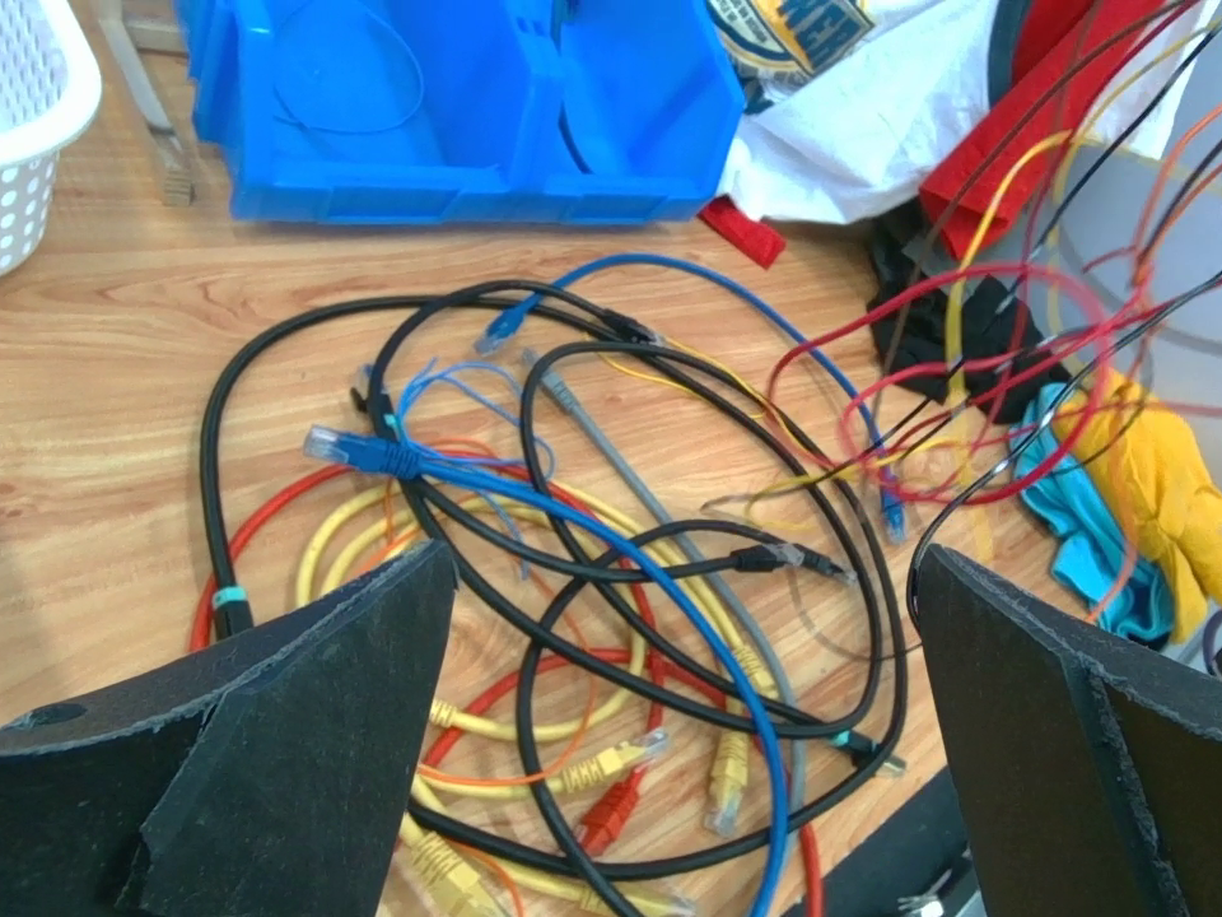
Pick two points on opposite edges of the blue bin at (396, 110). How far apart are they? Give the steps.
Physical size ≈ 31.4 cm
Opposite edges: (194, 112), (741, 112)
Size in the image = 741 − 194 = 547 px
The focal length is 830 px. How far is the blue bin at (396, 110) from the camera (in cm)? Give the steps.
Depth = focal length × physical size ÷ size in the image = 830 × 31.4 ÷ 547 = 47.6 cm
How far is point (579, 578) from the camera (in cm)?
35.5
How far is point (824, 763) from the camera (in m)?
0.387
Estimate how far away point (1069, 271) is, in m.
0.717
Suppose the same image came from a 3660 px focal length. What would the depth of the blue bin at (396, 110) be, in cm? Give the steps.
Depth = focal length × physical size ÷ size in the image = 3660 × 31.4 ÷ 547 = 210.1 cm
